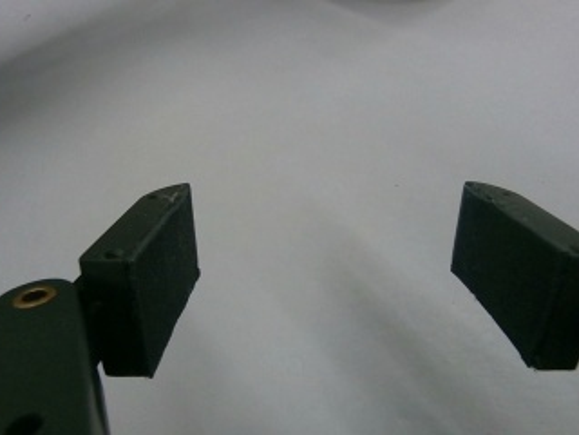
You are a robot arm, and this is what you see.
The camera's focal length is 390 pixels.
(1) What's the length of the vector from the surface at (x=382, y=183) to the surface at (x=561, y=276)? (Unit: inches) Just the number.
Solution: 4.6
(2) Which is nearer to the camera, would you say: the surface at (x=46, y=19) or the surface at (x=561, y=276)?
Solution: surface at (x=561, y=276)
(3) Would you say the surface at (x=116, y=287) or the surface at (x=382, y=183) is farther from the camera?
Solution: surface at (x=382, y=183)
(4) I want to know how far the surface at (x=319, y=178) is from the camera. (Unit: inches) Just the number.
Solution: 7.6
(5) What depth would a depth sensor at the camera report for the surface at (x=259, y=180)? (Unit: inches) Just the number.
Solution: 7.9
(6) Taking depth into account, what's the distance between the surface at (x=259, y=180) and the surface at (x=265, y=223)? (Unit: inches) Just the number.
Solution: 1.1
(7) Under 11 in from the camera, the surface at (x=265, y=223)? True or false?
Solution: true
